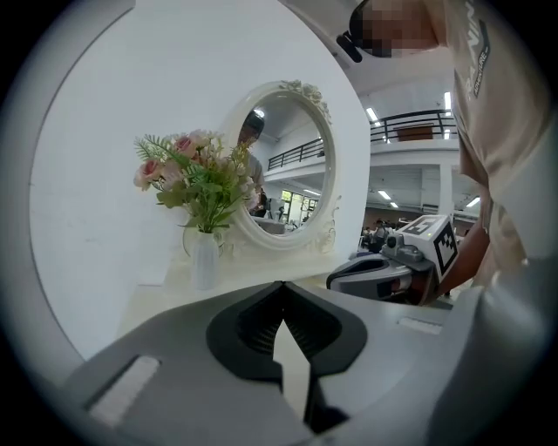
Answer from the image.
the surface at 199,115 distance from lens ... 11 in
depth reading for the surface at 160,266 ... 11 in
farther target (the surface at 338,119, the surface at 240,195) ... the surface at 338,119
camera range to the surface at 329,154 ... 23 in
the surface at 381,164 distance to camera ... 90 in
